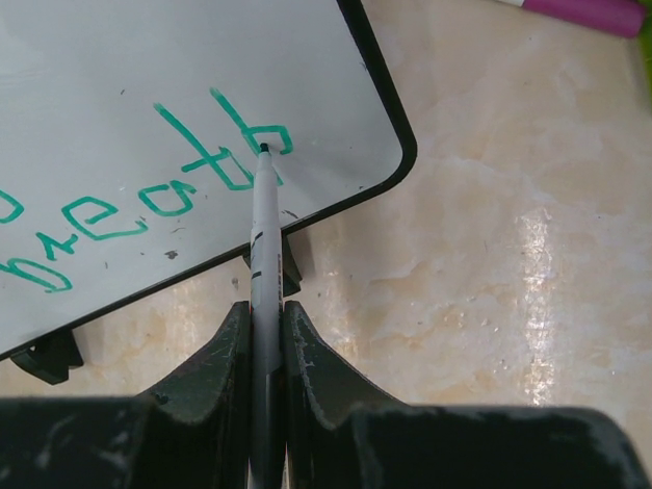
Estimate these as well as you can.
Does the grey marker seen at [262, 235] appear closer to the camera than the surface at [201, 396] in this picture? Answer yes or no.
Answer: no
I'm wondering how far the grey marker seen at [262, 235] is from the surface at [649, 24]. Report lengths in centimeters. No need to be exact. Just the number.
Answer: 17
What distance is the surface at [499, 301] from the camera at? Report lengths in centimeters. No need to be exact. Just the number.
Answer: 21
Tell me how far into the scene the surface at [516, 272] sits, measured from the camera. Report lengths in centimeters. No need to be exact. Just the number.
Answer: 20
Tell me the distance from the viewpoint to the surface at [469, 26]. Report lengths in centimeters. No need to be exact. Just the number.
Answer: 20
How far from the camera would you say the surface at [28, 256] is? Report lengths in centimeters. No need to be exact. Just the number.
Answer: 19
